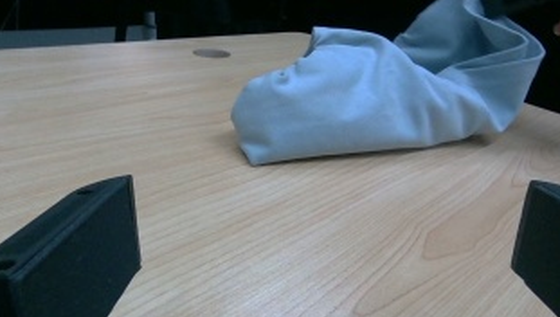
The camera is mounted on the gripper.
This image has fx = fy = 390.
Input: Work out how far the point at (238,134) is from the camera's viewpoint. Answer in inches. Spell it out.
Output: Eleven inches.
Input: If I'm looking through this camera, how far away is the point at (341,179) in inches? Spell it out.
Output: Ten inches.
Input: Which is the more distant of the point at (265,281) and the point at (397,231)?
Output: The point at (397,231).
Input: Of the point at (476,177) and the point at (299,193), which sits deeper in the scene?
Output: The point at (476,177).
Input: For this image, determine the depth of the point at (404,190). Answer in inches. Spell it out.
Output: Ten inches.
